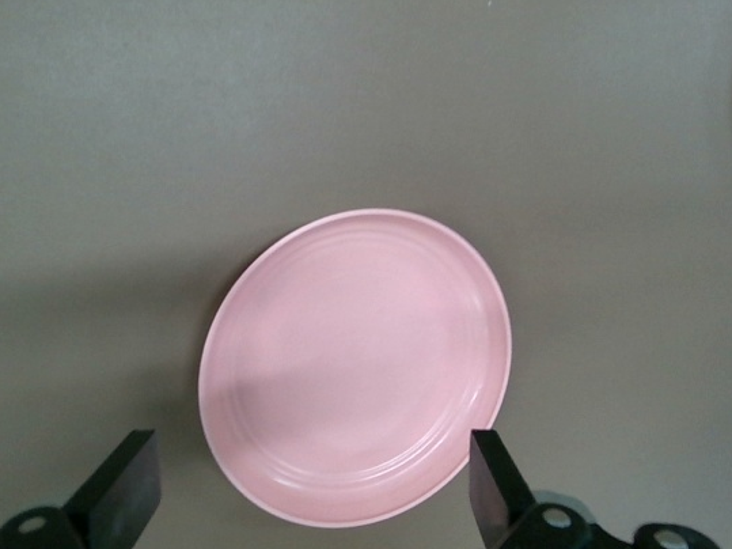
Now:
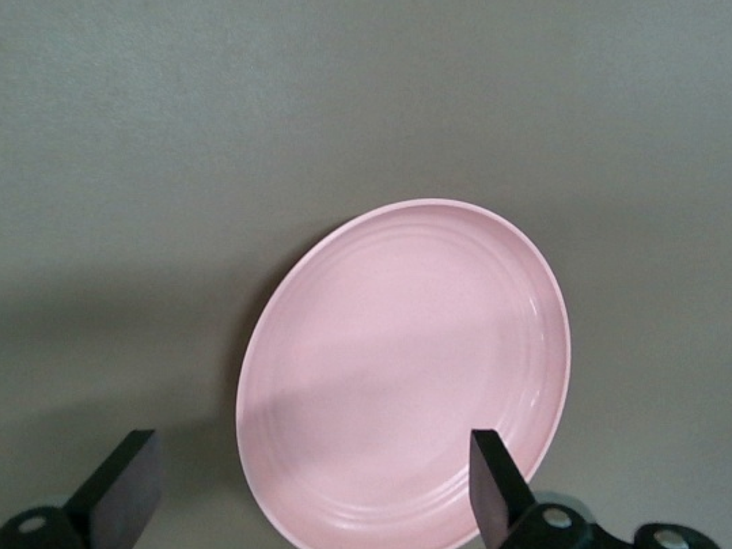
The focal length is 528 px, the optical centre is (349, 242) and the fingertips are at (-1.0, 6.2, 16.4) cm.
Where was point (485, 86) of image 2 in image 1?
[436, 104]
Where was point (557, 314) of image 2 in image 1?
[498, 312]
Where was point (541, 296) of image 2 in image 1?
[484, 296]
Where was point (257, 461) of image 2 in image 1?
[221, 433]
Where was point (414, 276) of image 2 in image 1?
[366, 275]
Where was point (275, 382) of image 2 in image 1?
[238, 365]
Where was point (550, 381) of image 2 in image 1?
[493, 371]
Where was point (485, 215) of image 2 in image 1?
[427, 223]
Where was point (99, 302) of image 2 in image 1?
[87, 293]
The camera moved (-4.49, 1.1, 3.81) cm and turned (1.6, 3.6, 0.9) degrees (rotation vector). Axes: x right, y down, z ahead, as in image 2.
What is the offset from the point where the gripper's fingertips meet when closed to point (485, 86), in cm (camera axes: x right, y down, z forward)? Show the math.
In image 1: (436, 104)
Lens distortion: small
Without the rotation = (436, 104) rotated by (-1.6, -3.6, -0.9) degrees = (400, 120)
Parallax in x = 400 - 485 = -85 px
Pixels from centre = 400 - 349 = 51 px
Depth = (focal length × move right - pixels from centre × move ahead) / parallax = (528 × (-4.49) - 51 × 3.81) / (-85) = (-2370.72 - 194.31) / (-85) = -2565.03 / (-85) = 30.2 cm
Right of the camera = (x - centre x) × depth / focal length = (485 - 349) × 30.2 / 528 = 7.8 cm
Down from the camera = (y - centre y) × depth / focal length = (86 - 242) × 30.2 / 528 = -8.9 cm
From the fingertips = (right, down, depth) - fingertips = (7.8, -8.9, 30.2) - (-1.0, 6.2, 16.4) = (8.8, -15.1, 13.8) cm
Is that point where the fingertips would close? no
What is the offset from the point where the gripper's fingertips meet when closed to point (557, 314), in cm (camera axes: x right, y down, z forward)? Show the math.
In image 1: (498, 312)
Lens distortion: small
Without the rotation = (498, 312) rotated by (-1.6, -3.6, -0.9) degrees = (464, 324)
Parallax in x = 464 - 557 = -93 px
Pixels from centre = 464 - 349 = 115 px
Depth = (focal length × move right - pixels from centre × move ahead) / parallax = (528 × (-4.49) - 115 × 3.81) / (-93) = (-2370.72 - 438.15) / (-93) = -2808.87 / (-93) = 30.2 cm
Right of the camera = (x - centre x) × depth / focal length = (557 - 349) × 30.2 / 528 = 11.9 cm
Down from the camera = (y - centre y) × depth / focal length = (314 - 242) × 30.2 / 528 = 4.1 cm
From the fingertips = (right, down, depth) - fingertips = (11.9, 4.1, 30.2) - (-1.0, 6.2, 16.4) = (12.9, -2.1, 13.8) cm
Is that point where the fingertips would close? no
